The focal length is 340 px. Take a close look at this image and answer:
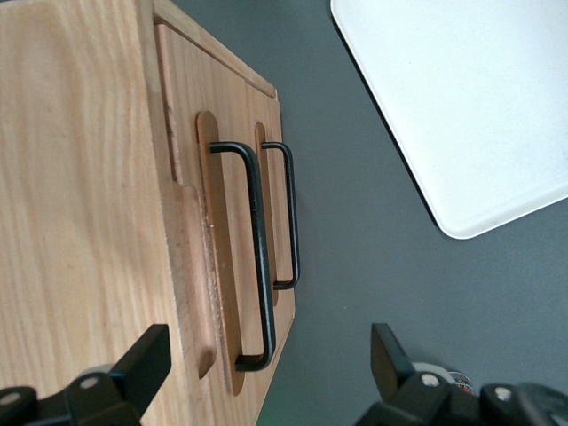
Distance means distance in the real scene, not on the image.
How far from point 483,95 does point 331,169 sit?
0.703 feet

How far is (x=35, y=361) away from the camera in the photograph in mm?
219

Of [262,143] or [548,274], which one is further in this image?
[548,274]

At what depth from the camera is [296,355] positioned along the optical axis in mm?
558

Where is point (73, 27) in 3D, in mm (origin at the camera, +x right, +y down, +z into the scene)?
(-108, -93, 171)

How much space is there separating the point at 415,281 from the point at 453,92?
0.866 feet

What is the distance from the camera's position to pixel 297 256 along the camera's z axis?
38.6cm

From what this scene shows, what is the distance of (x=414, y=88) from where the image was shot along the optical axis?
17.56 inches

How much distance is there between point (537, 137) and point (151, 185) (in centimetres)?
47.0

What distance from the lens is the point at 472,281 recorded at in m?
0.481

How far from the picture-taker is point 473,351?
500 millimetres

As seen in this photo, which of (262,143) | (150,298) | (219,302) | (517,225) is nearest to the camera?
(150,298)

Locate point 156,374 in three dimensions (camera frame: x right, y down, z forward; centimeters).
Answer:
(-4.9, 6.0, 12.6)

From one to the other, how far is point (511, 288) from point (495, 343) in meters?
0.087

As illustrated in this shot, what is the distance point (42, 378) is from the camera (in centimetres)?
22.1

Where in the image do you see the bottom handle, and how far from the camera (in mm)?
[292, 223], 379 mm

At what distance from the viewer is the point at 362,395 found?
54.9cm

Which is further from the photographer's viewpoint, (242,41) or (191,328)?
(242,41)
